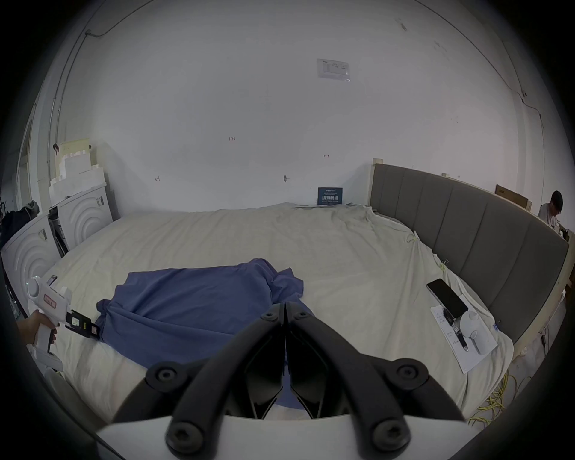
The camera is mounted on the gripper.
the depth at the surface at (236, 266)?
49.0 cm.
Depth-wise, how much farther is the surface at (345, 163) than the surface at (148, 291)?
70.3 cm.
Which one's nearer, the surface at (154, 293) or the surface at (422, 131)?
The surface at (154, 293).
